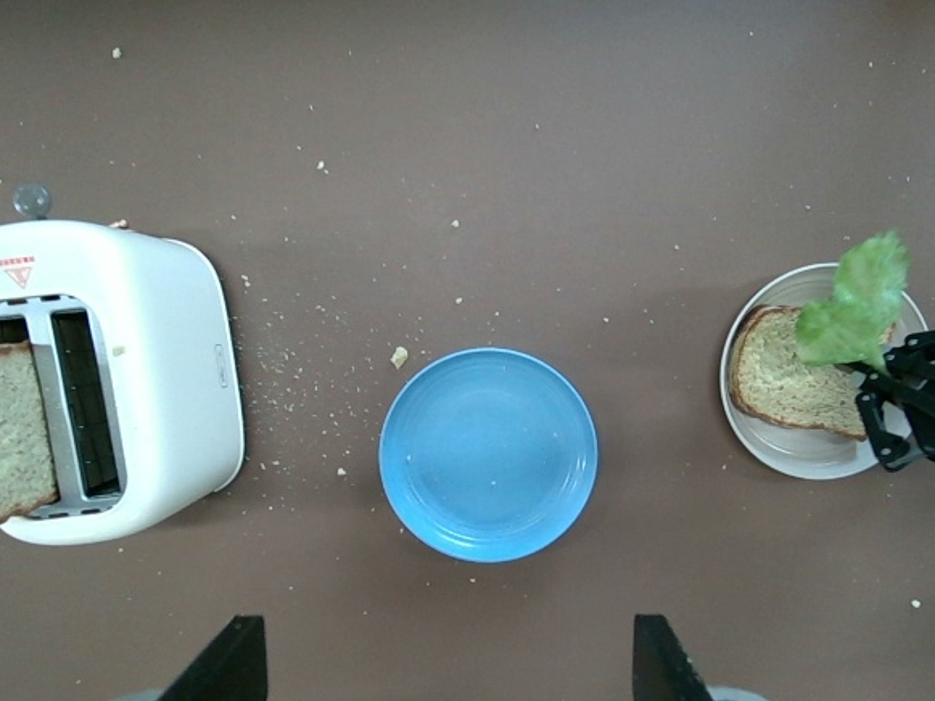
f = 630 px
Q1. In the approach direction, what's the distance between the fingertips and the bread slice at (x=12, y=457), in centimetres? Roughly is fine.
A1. 23 centimetres

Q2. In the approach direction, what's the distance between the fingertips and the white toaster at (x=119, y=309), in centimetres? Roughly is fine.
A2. 25 centimetres

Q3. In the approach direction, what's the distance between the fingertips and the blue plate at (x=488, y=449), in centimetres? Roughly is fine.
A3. 42 centimetres

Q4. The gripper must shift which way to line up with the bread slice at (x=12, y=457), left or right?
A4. left

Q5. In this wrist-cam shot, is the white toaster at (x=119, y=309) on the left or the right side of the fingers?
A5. left

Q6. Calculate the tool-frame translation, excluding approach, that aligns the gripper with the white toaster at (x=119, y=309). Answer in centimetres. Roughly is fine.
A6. 24 centimetres to the left and 10 centimetres up

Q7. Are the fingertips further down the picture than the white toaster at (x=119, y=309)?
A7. yes

